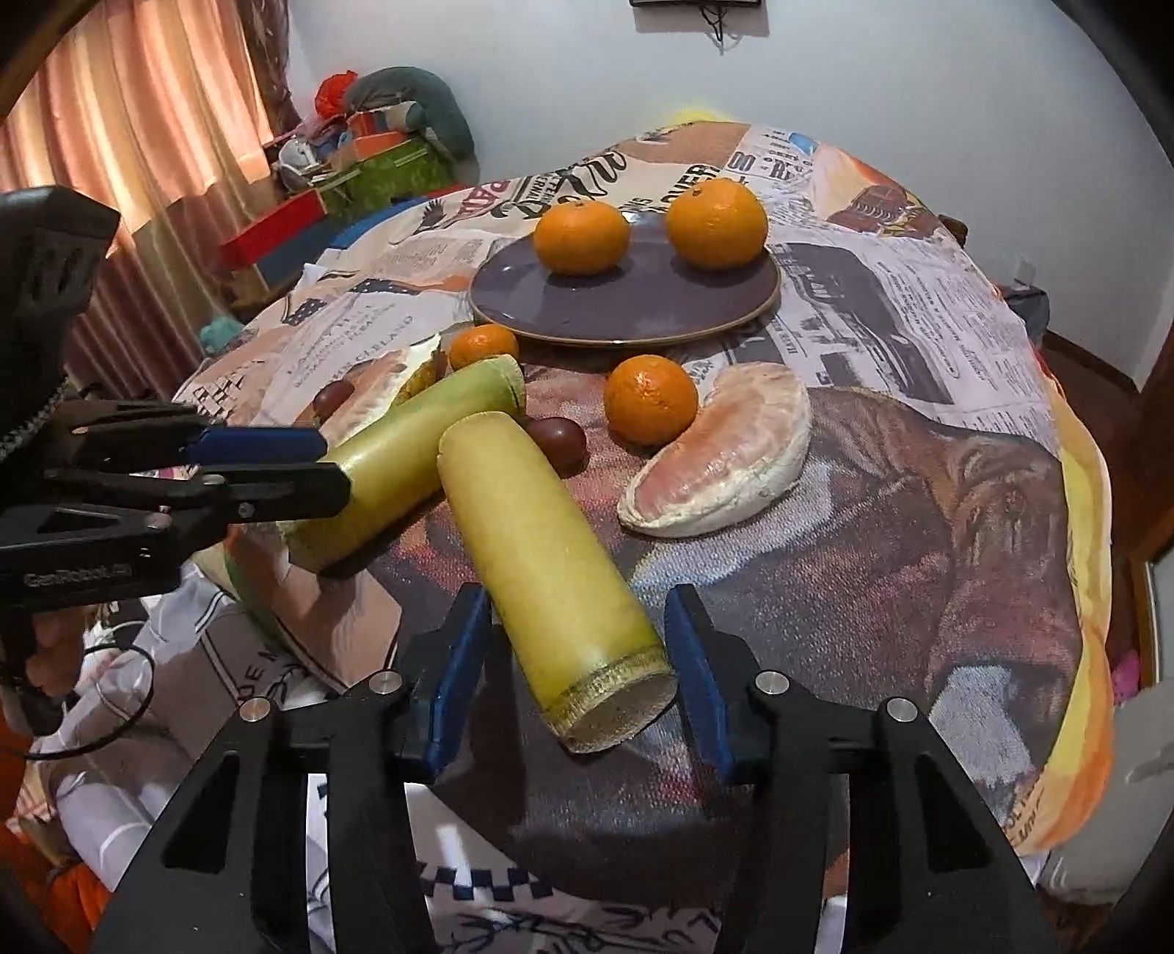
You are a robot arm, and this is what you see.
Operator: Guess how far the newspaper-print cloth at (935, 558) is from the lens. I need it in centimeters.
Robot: That's 13.6 centimeters.
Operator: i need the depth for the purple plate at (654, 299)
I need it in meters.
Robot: The purple plate at (654, 299) sits about 0.252 meters away.
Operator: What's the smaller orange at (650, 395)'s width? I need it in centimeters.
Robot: 3.6 centimeters, roughly.
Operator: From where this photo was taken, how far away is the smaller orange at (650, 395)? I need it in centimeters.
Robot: That's 16.3 centimeters.
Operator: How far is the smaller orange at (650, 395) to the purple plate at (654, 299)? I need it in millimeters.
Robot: Somewhere around 120 millimeters.
